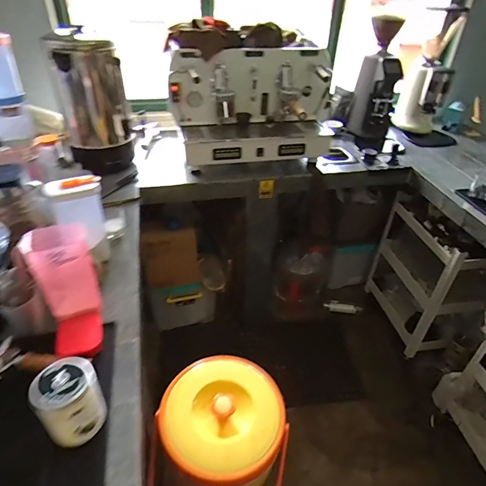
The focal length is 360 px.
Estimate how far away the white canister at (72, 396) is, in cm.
65.0
